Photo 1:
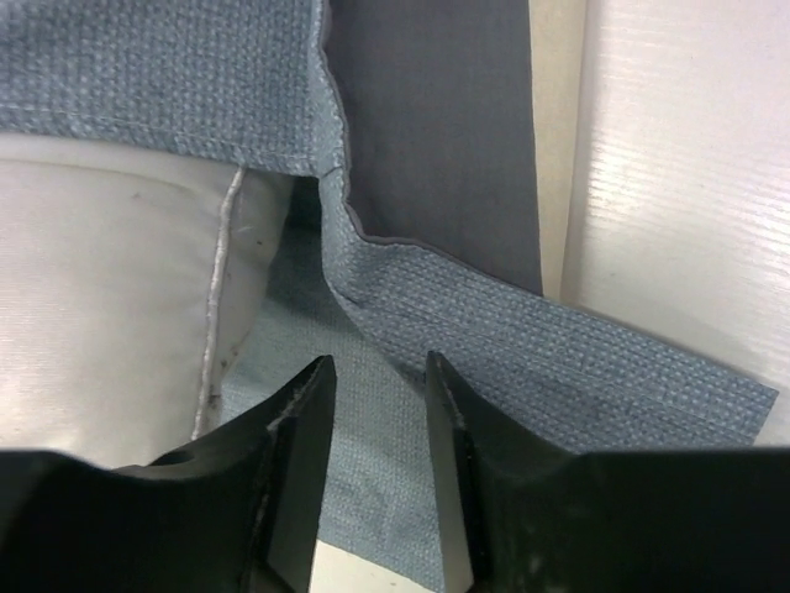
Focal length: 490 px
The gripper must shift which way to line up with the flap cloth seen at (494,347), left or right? right
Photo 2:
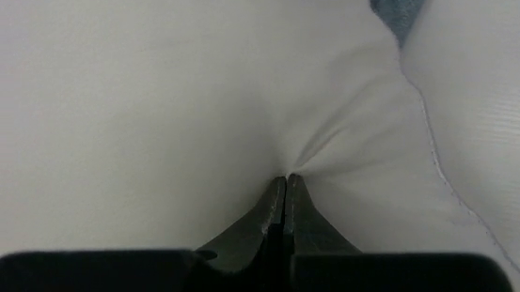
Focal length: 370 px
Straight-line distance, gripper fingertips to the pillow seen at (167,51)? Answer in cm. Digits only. 14
